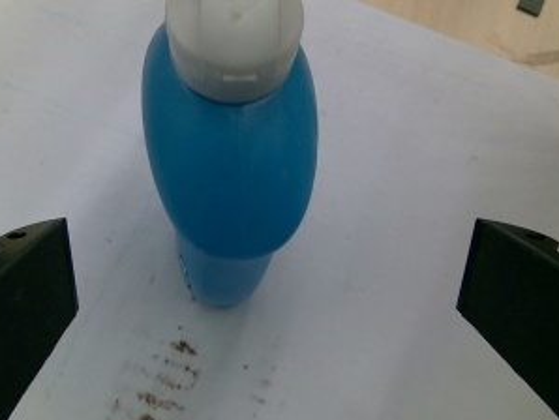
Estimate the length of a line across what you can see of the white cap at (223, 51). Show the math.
Physical span ≈ 3.1 cm
Endpoints: (171, 51), (297, 51)
Span in the image = 297 − 171 = 126 px
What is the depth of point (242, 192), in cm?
11.3
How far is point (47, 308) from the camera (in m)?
0.085
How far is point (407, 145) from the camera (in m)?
0.304
